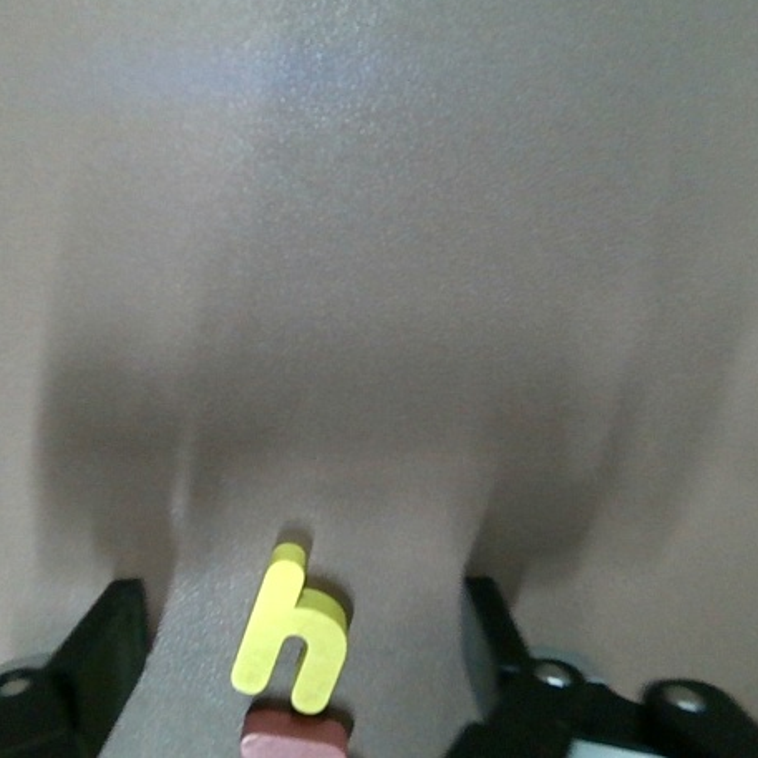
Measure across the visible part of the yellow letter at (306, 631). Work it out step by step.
Physical size ~ 2.2 cm
Endpoints: (253, 613), (345, 644)
Apparent size = sqrt((345 - 253)**2 + (644 - 613)**2) = 97 px
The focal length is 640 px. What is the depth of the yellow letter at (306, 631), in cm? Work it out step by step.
Distance = focal length * physical size / apparent size = 640 * 2.2 / 97 = 14.5 cm
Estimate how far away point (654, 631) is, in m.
0.149
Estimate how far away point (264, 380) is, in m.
0.140
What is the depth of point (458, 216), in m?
0.135
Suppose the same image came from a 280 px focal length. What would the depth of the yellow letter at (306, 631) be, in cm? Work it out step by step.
Distance = focal length * physical size / apparent size = 280 * 2.2 / 97 = 6.4 cm
